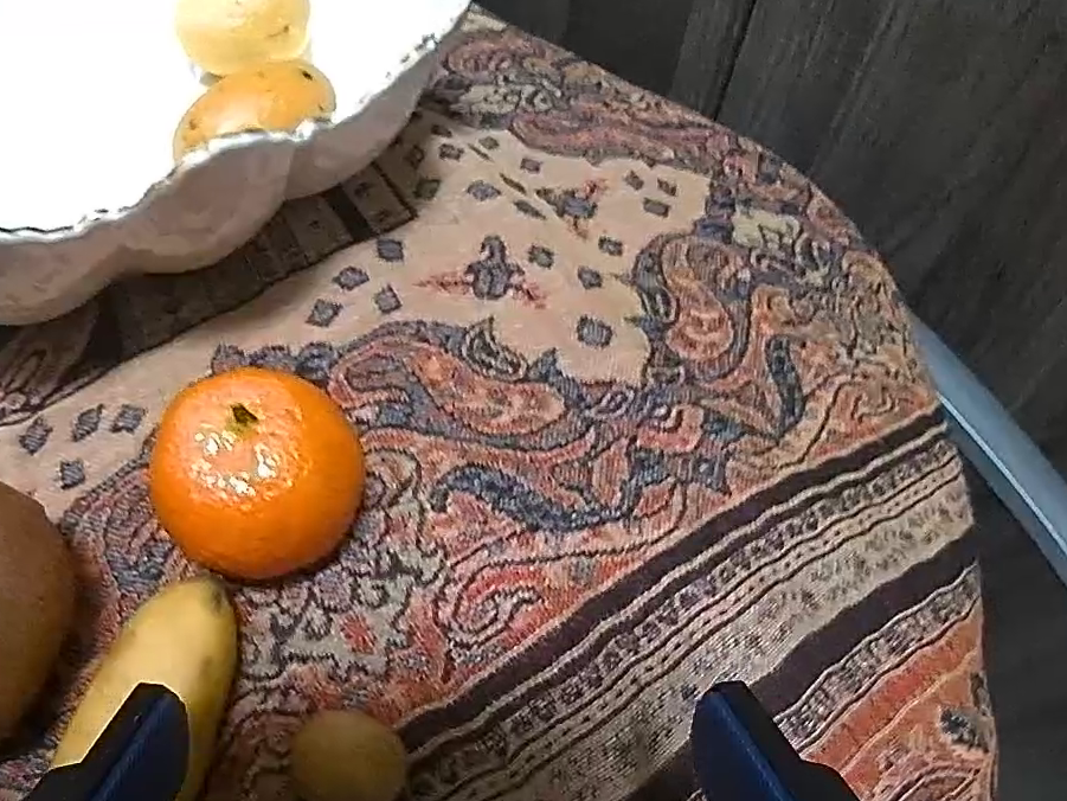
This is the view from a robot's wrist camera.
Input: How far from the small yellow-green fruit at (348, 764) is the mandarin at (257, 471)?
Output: 60mm
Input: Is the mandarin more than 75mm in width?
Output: Nope
